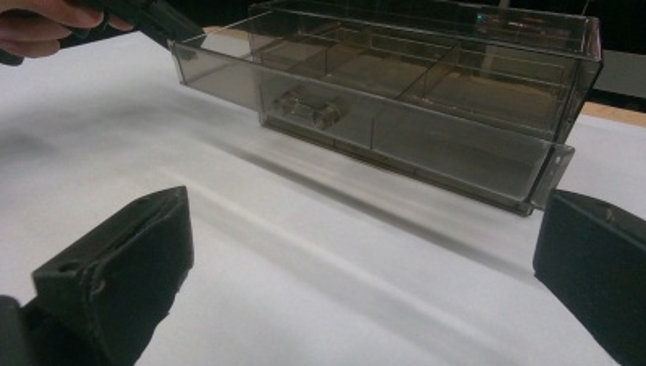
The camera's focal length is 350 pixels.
sensor-to-point at (x=465, y=250) distance:
209mm.
the point at (x=36, y=193) depth estimate:
250mm.
the point at (x=222, y=279)–the point at (x=465, y=250) distance:
141mm.
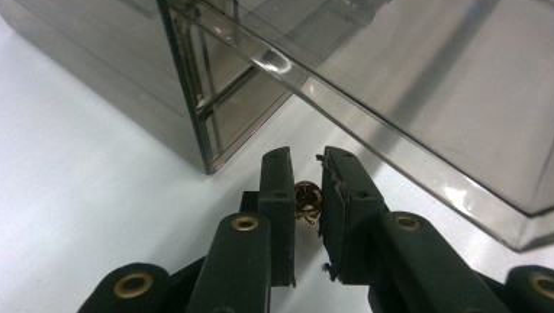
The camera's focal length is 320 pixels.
sensor-to-point at (x=160, y=131) distance:
121mm.
the point at (x=61, y=170) depth estimate:
123mm.
the point at (x=61, y=170)–the point at (x=160, y=131) distance:
43mm.
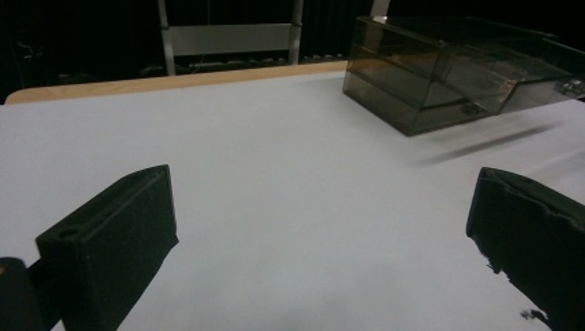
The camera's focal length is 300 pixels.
sensor-to-point at (x=369, y=162) distance:
302mm.
the point at (x=113, y=265) depth estimate:
63mm.
the point at (x=113, y=279)–the point at (x=119, y=175) distance:
219mm.
